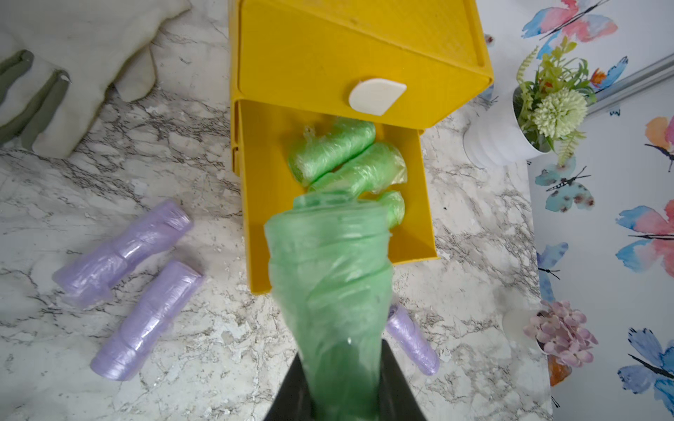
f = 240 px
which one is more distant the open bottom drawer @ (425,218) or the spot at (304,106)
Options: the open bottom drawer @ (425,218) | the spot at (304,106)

the open bottom drawer @ (425,218)

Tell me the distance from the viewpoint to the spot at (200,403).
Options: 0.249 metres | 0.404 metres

0.249 metres

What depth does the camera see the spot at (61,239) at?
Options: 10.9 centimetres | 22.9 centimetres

22.9 centimetres

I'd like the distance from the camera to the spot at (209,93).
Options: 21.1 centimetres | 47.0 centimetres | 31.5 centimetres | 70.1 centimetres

31.5 centimetres

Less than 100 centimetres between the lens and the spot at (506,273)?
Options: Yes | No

Yes

